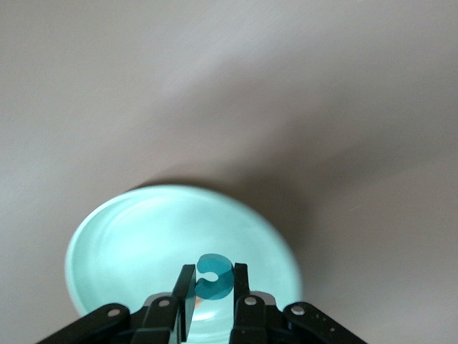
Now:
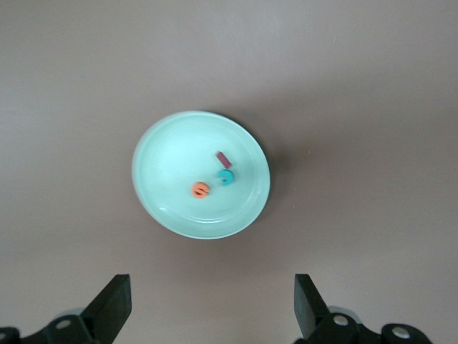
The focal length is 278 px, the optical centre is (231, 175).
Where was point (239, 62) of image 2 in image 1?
[196, 86]
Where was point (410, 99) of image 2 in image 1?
out of view
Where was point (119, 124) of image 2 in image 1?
[36, 224]
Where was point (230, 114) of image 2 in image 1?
[203, 176]
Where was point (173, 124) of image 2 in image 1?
[111, 214]
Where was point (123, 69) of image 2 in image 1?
[13, 141]
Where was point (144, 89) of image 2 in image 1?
[56, 164]
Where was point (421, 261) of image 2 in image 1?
out of view
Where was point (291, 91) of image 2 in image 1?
[302, 115]
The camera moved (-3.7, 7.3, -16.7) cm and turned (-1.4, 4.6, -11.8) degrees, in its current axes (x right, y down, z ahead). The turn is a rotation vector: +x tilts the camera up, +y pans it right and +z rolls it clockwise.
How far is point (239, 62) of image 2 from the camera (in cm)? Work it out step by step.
Same point in image 1: (196, 86)
Lens distortion: small
Corrected for the turn = (196, 86) rotated by (1.4, -4.6, 11.8) degrees = (193, 70)
Parallax in x = 193 - 239 = -46 px
Pixels from centre = 193 - 231 = -38 px
Depth = (focal length * move right - pixels from centre * move ahead) / parallax = (278 * (-3.7) - (-38) * (-16.7)) / (-46) = (-1028.6 - 634.6) / (-46) = -1663.2 / (-46) = 36.2 cm
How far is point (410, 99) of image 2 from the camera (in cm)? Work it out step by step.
Same point in image 1: out of view, so can't triangulate
Depth ≈ 35.8 cm
